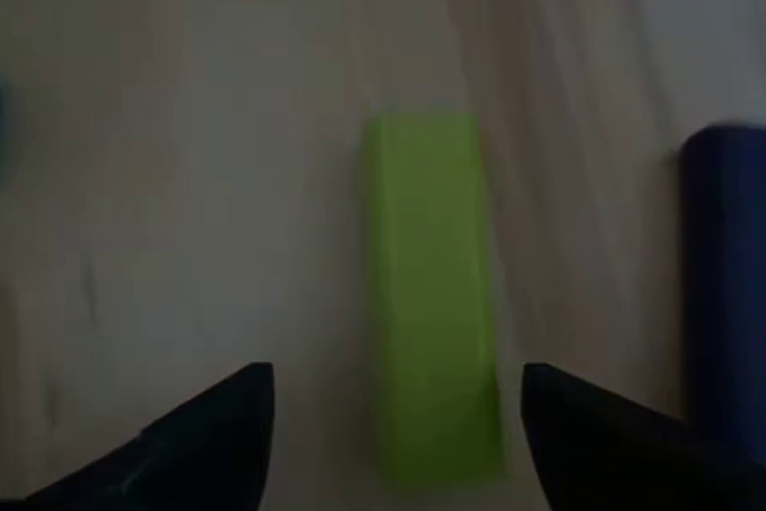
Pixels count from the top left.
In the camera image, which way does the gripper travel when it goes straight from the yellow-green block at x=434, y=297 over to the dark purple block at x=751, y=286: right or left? Right.
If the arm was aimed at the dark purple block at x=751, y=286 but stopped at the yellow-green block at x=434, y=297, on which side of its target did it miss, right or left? Left.
